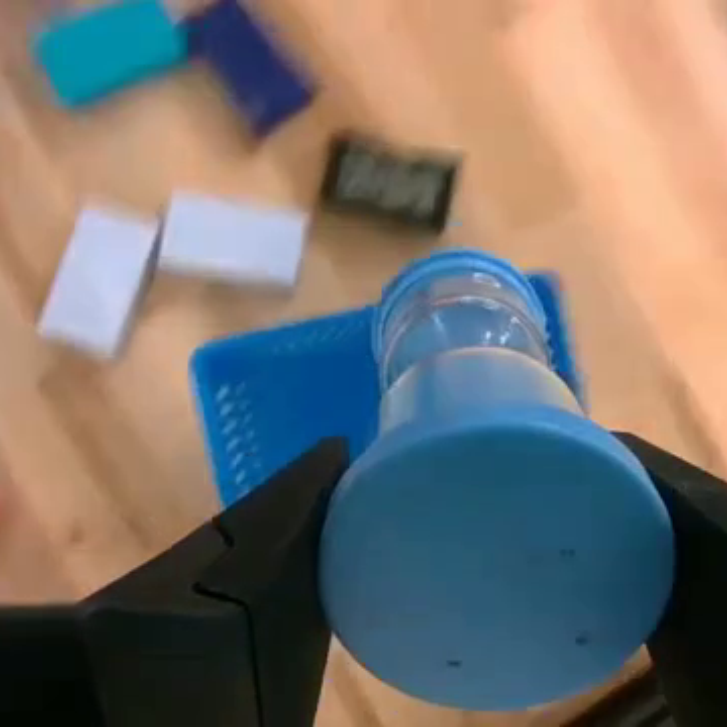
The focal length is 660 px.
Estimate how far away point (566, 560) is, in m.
0.078
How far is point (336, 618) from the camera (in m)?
0.080
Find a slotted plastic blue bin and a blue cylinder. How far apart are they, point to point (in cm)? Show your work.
Slotted plastic blue bin: pixel (283, 380), depth: about 31.4 cm
Blue cylinder: pixel (495, 566), depth: about 7.8 cm
Offset in the image plane: about 7.7 cm
Depth offset = 31.4 - 7.8 = 23.6 cm
Total distance = sqrt(offset in the image plane^2 + depth offset^2) = sqrt(7.7^2 + 23.6^2) = 24.8 cm
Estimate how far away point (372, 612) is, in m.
0.079
